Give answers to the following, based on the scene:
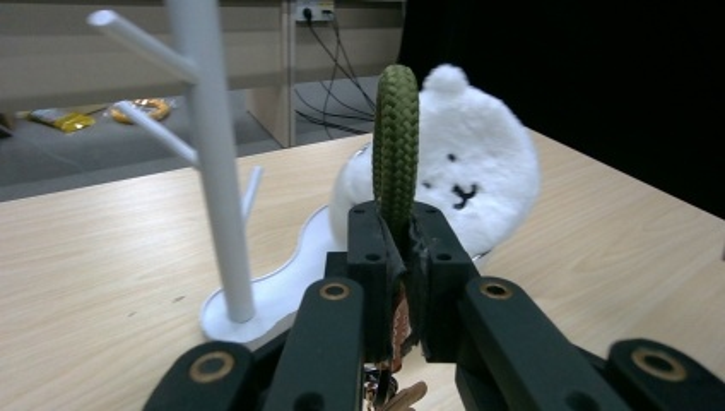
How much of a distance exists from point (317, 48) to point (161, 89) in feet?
2.247

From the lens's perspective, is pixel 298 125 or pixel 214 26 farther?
pixel 298 125

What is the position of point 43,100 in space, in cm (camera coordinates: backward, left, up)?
(-123.8, 107.2, 35.5)

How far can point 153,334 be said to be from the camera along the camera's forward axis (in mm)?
265

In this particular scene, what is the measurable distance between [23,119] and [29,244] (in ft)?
7.109

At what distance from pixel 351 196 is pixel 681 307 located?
0.334 metres

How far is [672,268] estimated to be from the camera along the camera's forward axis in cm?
38.7

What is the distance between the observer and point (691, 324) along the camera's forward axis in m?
0.326

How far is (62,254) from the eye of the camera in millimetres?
318

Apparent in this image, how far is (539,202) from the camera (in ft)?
1.536

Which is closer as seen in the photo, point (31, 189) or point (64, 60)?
point (64, 60)

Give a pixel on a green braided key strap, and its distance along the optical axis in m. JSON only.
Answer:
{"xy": [395, 146], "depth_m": 0.091}

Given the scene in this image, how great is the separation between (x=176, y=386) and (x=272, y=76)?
5.832ft

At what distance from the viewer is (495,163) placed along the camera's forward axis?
273mm

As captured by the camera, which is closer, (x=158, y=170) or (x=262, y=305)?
(x=262, y=305)

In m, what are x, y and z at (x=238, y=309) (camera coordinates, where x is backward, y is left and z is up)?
(-0.259, 0.087, -0.072)

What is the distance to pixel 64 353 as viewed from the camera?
24.6 cm

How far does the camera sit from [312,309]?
0.067 m
